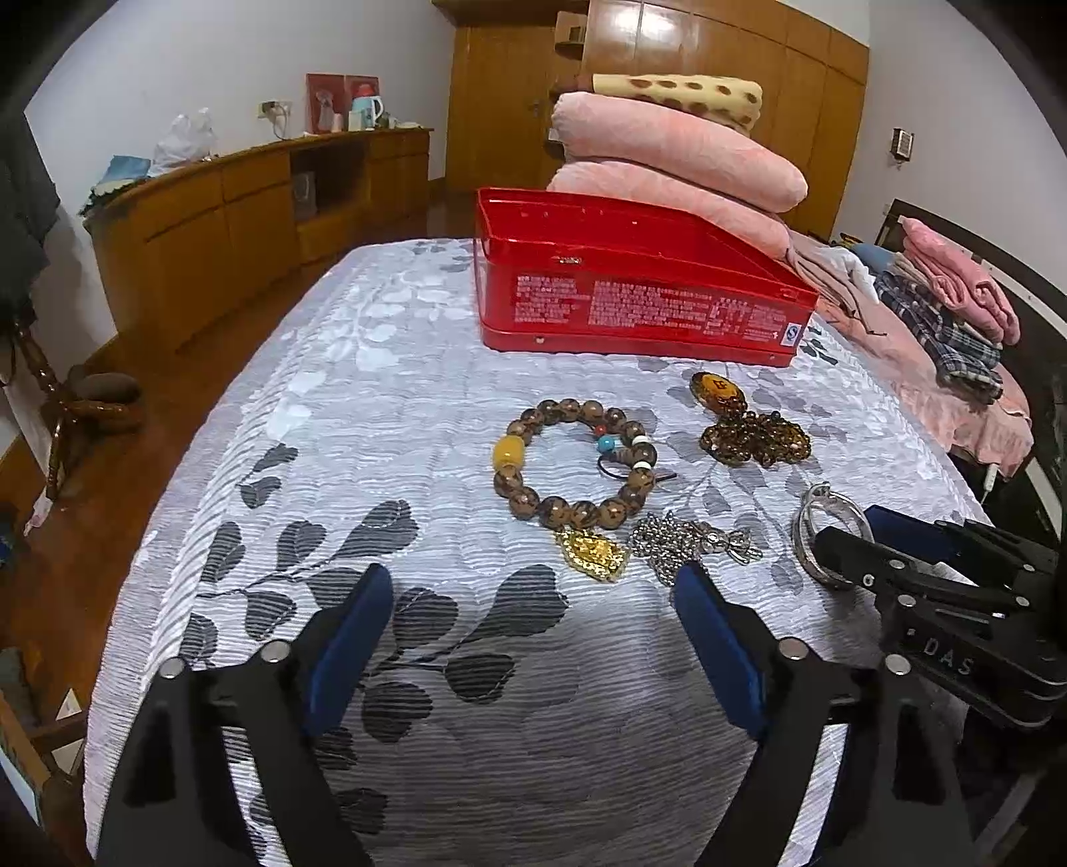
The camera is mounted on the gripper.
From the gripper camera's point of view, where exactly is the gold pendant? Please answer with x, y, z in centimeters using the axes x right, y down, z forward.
[2.0, 3.5, 14.2]
